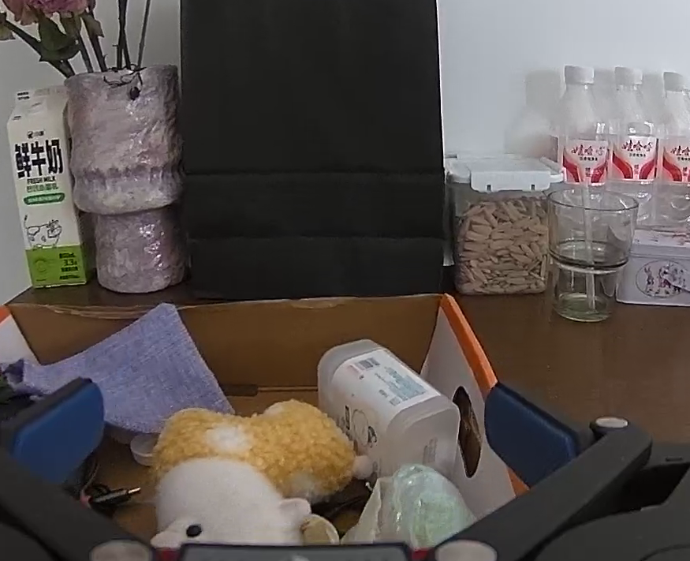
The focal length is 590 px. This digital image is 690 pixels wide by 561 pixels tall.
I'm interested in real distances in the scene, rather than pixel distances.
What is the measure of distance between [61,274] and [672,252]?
0.669 meters

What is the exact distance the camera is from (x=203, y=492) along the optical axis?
0.736 ft

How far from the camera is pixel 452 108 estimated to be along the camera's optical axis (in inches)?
24.68

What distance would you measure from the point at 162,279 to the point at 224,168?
15.3 cm

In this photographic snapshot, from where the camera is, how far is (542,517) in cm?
6.6

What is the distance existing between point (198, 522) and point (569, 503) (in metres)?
0.177

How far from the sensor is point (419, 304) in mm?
401

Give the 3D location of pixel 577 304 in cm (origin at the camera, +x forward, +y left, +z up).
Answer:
(51.8, -21.7, -2.4)

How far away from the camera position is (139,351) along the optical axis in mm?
379

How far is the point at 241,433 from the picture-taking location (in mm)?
272

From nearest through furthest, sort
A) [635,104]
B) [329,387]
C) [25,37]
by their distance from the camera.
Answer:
[329,387] < [25,37] < [635,104]

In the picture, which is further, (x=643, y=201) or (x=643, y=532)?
(x=643, y=201)

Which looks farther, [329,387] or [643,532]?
[329,387]

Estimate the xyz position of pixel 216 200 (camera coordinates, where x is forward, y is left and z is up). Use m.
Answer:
(0.570, 0.127, 0.079)

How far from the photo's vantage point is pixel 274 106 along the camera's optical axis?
541 millimetres

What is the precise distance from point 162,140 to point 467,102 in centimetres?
33.3

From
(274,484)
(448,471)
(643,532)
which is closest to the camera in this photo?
(643,532)

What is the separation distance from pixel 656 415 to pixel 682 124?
0.361 m

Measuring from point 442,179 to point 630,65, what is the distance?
0.942 feet

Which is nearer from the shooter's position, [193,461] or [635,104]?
[193,461]

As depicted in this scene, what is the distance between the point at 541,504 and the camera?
69 mm

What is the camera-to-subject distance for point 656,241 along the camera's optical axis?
526 millimetres

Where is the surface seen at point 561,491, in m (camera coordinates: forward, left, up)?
(0.071, -0.029, -0.028)
